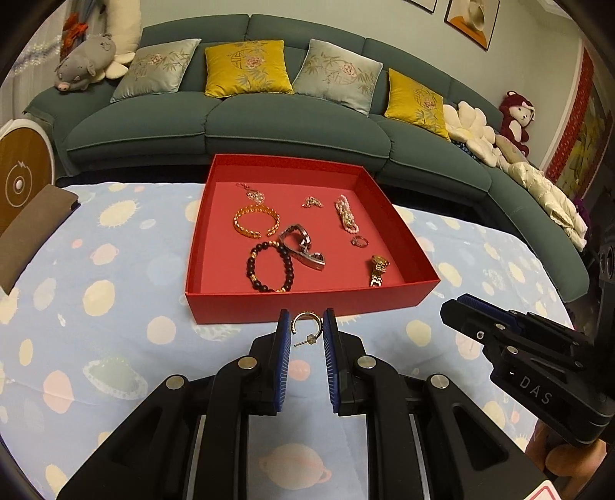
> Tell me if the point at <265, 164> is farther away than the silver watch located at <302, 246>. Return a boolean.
true
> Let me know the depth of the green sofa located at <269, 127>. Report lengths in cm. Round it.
72 cm, roughly.
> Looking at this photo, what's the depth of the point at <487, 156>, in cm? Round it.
It's about 105 cm away.
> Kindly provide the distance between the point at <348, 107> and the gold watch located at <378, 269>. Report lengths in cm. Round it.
Close to 106 cm.
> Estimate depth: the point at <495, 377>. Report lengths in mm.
That's 83 mm.
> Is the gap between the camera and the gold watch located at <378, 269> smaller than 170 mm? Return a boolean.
false
